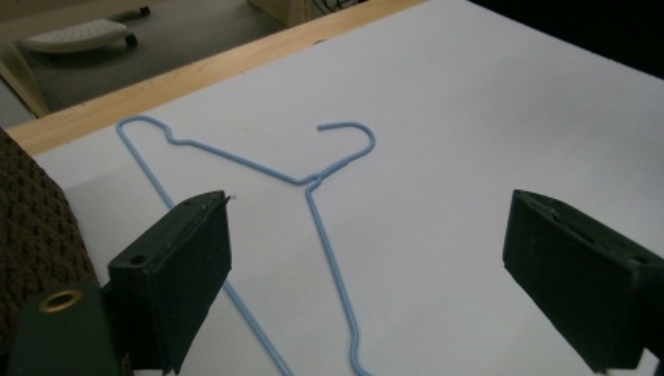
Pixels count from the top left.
- Pixel (x=282, y=141) is how far from the camera? (Unit: centimeters) Roughly is fine.
- 34 centimeters
- If I'm looking through this camera, how far away is pixel (x=635, y=130)? (Unit: centimeters) Roughly is fine.
- 35 centimeters
- Can you see whether pixel (x=526, y=102) or pixel (x=35, y=187) is farther from the camera?
- pixel (x=526, y=102)
- Check which of pixel (x=273, y=295) and pixel (x=191, y=262) is farther from the camera.
- pixel (x=273, y=295)
- Are the camera and pixel (x=509, y=285) separated by more than 52 centimeters? Reply YES or NO.
- NO
